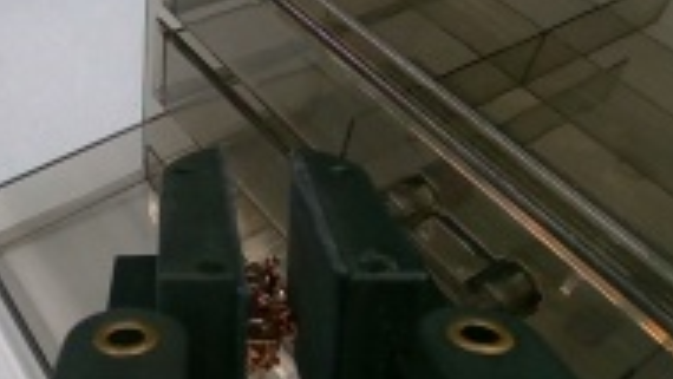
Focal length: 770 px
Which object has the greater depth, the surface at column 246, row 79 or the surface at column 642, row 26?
That's the surface at column 642, row 26.
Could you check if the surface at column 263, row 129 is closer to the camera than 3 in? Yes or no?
No
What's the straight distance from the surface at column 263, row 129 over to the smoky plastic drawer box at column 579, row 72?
Roughly 3.8 in.
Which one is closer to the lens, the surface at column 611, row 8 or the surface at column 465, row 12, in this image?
The surface at column 611, row 8.
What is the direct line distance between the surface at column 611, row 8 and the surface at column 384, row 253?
Around 6.7 in, point to point.
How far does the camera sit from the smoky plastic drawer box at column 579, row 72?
The depth is 9.3 in.
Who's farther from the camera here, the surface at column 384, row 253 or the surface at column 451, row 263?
The surface at column 451, row 263, by depth.
